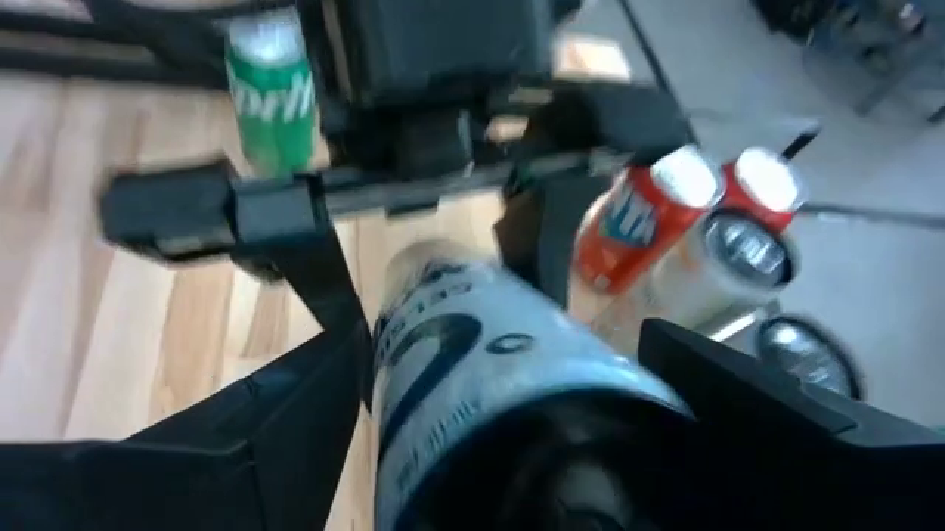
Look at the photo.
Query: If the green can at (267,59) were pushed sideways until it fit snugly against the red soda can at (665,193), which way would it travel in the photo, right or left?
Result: right
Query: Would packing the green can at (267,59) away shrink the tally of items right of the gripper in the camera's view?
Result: no
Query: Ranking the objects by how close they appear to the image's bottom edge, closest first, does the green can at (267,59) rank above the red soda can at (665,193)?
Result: no
